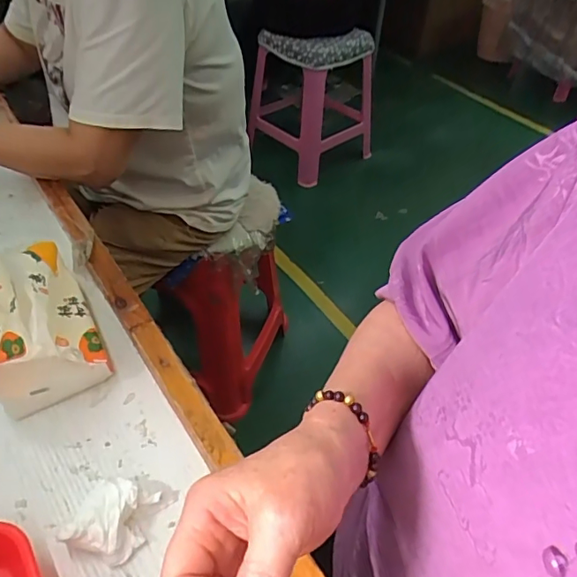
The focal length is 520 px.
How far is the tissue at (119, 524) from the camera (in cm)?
38.8
